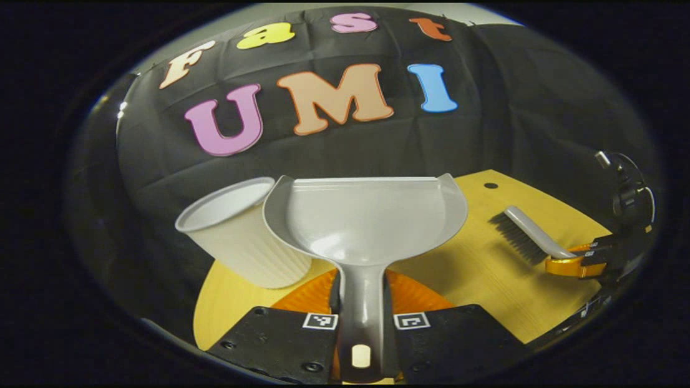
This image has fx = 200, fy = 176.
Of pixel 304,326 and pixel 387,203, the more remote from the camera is pixel 387,203.
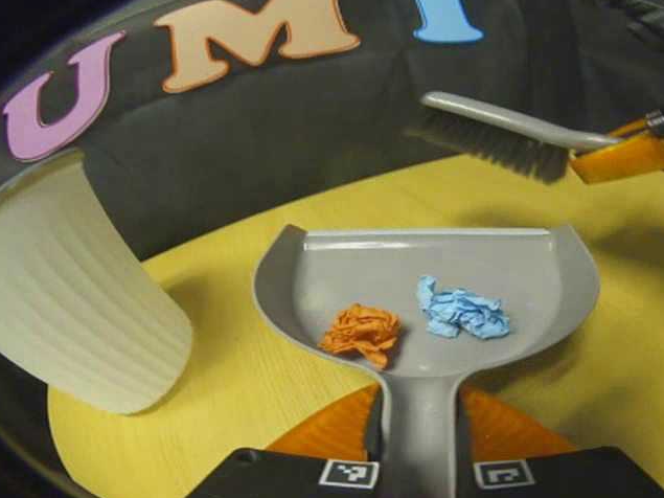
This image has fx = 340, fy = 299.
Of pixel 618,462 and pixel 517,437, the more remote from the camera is pixel 517,437.
